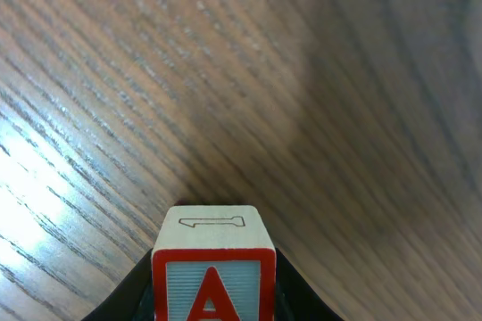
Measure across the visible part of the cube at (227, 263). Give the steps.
Real span ≈ 3.0 cm
Endpoints: (152, 263), (275, 263)
Span in the image = 275 − 152 = 123 px
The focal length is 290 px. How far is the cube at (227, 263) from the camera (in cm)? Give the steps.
Depth = focal length × real span / span in the image = 290 × 3.0 / 123 = 7.1 cm
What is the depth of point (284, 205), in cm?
10.7
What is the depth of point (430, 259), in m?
0.121
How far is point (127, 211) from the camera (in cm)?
9.9
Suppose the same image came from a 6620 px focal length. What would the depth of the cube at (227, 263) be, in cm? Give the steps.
Depth = focal length × real span / span in the image = 6620 × 3.0 / 123 = 161.5 cm
